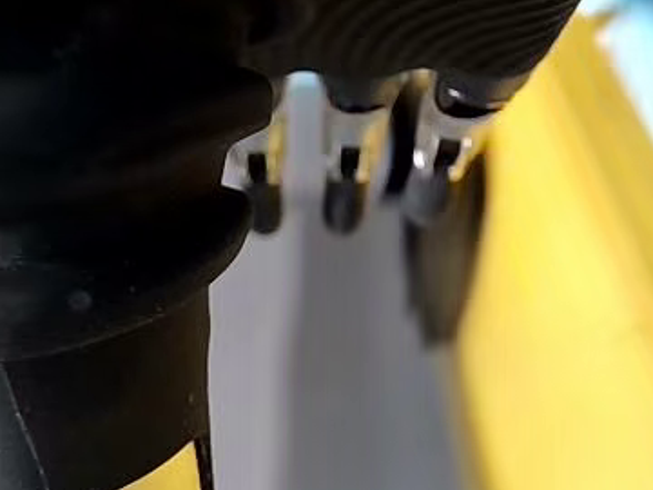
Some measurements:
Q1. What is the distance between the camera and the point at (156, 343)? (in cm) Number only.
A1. 7.3

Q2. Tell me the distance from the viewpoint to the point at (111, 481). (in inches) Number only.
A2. 3.0

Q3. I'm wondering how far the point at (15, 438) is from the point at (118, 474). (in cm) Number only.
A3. 1.6

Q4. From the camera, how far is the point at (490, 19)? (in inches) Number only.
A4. 3.7

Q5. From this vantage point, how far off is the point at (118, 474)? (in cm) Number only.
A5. 7.6

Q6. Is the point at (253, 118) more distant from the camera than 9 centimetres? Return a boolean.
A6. False

